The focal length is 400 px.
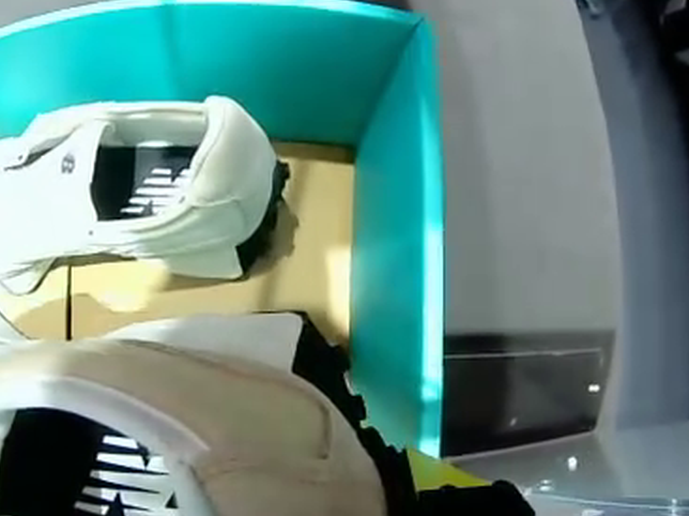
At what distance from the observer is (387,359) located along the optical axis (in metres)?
0.19

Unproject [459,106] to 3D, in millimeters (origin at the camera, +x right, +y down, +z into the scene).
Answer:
(97, -136, 322)

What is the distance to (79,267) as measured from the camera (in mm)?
244

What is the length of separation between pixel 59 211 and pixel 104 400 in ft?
0.45

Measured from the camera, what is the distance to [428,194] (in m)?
0.15

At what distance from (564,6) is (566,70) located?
0.12m

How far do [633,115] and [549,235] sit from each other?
5.594 feet

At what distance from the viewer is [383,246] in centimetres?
20.4

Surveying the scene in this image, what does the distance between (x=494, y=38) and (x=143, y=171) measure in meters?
0.34

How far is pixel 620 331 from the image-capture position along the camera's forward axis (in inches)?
13.10

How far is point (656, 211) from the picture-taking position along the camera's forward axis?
1352 mm

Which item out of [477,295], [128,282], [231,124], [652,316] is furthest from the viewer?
[652,316]

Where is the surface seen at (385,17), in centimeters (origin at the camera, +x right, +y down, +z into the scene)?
(1.6, -11.4, 16.2)

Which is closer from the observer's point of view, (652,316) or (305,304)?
(305,304)

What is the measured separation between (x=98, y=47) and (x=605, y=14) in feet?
7.70

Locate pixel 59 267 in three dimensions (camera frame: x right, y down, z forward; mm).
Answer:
(-213, 0, 241)

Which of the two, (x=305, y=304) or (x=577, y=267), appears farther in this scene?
(x=577, y=267)

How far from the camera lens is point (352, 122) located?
0.849 ft

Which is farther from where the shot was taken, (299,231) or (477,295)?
(477,295)

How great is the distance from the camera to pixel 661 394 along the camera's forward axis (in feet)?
4.09

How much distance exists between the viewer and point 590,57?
375 millimetres

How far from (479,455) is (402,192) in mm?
237

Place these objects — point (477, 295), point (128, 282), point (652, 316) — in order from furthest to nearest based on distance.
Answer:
point (652, 316) > point (477, 295) > point (128, 282)
